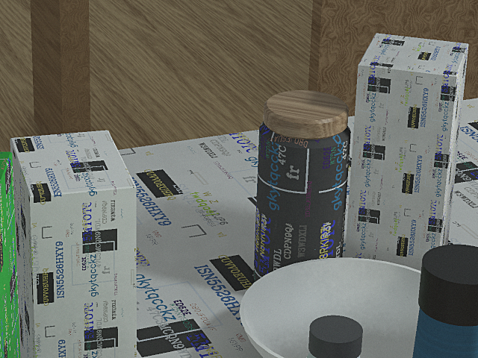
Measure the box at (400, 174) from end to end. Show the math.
True span ≈ 16.8 cm
Edge pixels: (391, 262), (415, 37)
Span in pixels = √((415 - 391)² + (262 - 37)²) = 226 px
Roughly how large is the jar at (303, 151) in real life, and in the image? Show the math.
True span ≈ 12.8 cm
Edge pixels: (299, 262), (306, 90)
Span in pixels = √((306 - 299)² + (262 - 90)²) = 172 px
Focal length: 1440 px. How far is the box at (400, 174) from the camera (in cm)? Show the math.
Distance from the camera = focal length · true span / span in pixels = 1440 · 16.8 / 226 = 107.0 cm
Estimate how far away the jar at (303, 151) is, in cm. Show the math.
Distance from the camera = focal length · true span / span in pixels = 1440 · 12.8 / 172 = 107.2 cm
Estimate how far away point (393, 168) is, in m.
1.042
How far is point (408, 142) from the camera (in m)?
1.031
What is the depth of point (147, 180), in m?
1.270
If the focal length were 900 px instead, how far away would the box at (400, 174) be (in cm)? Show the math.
Distance from the camera = focal length · true span / span in pixels = 900 · 16.8 / 226 = 66.9 cm
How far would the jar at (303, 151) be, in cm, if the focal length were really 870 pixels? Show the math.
Distance from the camera = focal length · true span / span in pixels = 870 · 12.8 / 172 = 64.7 cm
